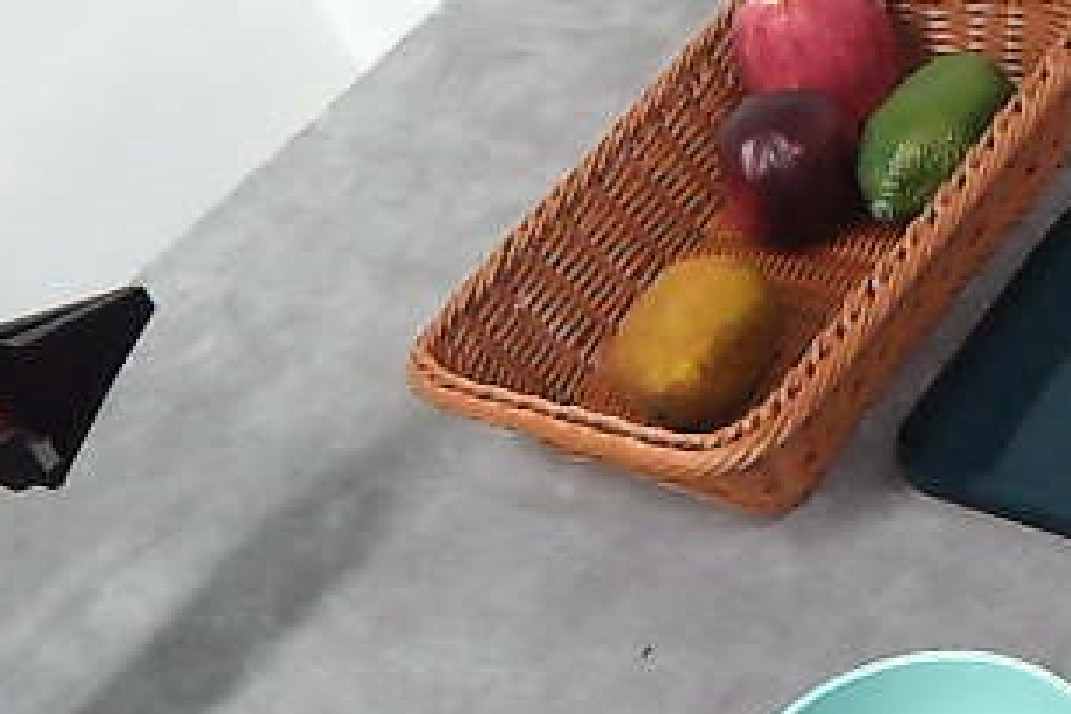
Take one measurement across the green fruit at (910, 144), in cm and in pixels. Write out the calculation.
Physical size ≈ 7.3 cm
Opposite edges: (865, 200), (983, 57)
Size in the image = √((983 - 865)² + (200 - 57)²) = 185 px
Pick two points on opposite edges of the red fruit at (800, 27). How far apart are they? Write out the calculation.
Physical size ≈ 7.1 cm
Opposite edges: (740, 9), (898, 56)
Size in the image = √((898 - 740)² + (56 - 9)²) = 165 px
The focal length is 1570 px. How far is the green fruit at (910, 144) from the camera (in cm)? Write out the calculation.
Distance from the camera = focal length × physical size / size in the image = 1570 × 7.3 / 185 = 62.0 cm
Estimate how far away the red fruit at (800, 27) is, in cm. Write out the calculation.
Distance from the camera = focal length × physical size / size in the image = 1570 × 7.1 / 165 = 67.6 cm
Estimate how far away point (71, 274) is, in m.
1.50
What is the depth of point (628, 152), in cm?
68.0
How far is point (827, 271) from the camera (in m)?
0.65
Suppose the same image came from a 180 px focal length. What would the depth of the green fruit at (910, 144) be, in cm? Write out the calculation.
Distance from the camera = focal length × physical size / size in the image = 180 × 7.3 / 185 = 7.1 cm
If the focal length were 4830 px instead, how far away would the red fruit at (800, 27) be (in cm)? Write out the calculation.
Distance from the camera = focal length × physical size / size in the image = 4830 × 7.1 / 165 = 207.8 cm
